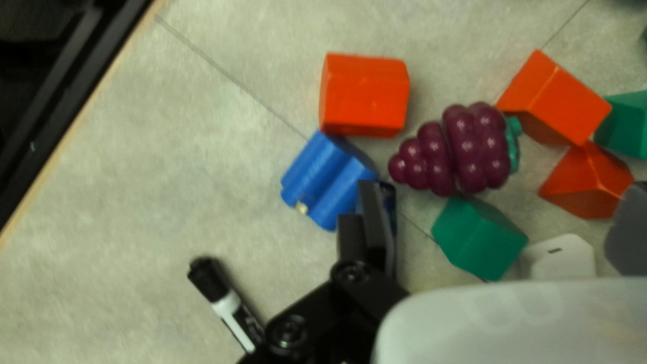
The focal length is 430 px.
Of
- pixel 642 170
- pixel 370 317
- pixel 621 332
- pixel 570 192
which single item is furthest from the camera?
pixel 642 170

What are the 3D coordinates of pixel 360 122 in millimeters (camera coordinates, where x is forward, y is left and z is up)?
(206, -18, 29)

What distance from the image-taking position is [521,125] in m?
0.225

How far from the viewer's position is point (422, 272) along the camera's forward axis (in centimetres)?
28.2

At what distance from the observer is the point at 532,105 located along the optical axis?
21.6 cm

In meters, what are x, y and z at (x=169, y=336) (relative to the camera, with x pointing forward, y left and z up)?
(0.285, 0.104, -0.104)

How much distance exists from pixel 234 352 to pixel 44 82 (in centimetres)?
20.4

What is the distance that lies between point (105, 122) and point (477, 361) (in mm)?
227

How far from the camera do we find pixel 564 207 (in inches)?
10.59

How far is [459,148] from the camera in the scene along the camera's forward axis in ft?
0.689

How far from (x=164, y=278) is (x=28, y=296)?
3.36 inches

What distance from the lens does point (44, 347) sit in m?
0.281

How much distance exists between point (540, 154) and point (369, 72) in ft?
0.416

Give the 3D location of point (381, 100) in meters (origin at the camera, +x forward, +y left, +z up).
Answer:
(0.204, -0.028, 0.039)

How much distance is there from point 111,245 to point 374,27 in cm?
20.0

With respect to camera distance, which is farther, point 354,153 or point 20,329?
point 20,329

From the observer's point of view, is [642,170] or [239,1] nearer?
[239,1]

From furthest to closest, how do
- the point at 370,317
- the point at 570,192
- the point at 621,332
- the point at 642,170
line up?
1. the point at 642,170
2. the point at 570,192
3. the point at 370,317
4. the point at 621,332

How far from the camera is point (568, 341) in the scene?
6.9cm

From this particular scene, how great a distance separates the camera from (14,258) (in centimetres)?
25.7

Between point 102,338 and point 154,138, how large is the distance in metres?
0.146

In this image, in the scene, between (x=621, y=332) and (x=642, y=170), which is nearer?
(x=621, y=332)

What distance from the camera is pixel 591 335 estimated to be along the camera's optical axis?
70 mm
